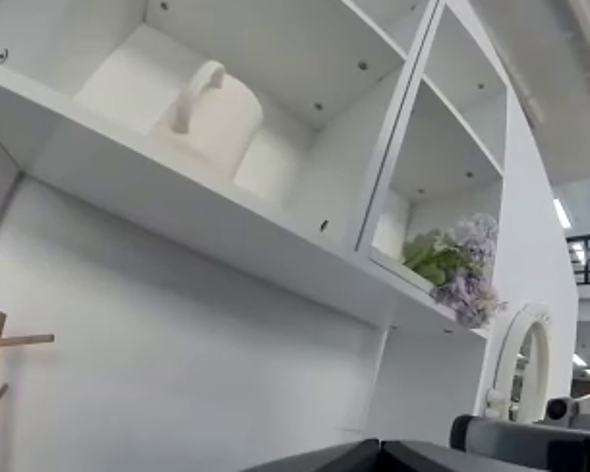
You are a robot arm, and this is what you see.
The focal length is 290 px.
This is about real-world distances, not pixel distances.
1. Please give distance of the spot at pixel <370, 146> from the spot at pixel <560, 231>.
approx. 74.8 in
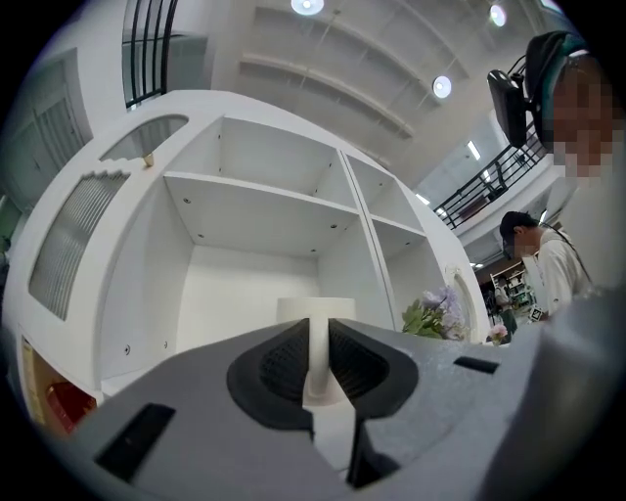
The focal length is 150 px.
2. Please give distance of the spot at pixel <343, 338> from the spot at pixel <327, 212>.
approx. 9.6 in
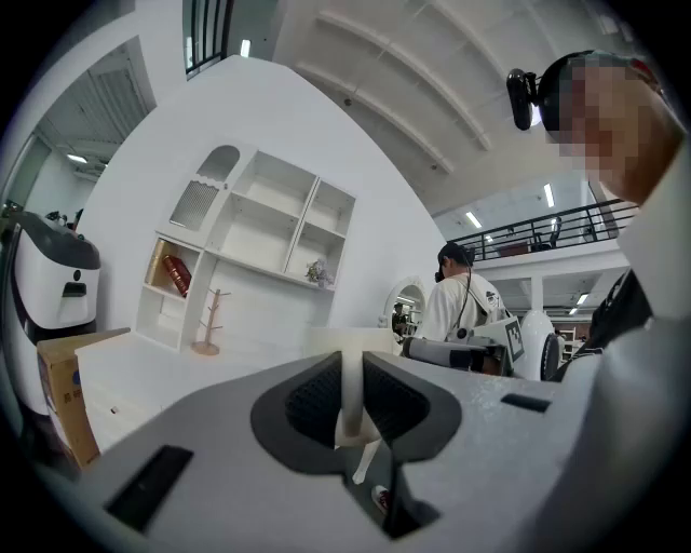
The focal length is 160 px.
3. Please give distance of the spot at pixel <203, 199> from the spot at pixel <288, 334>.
approx. 35.3 in
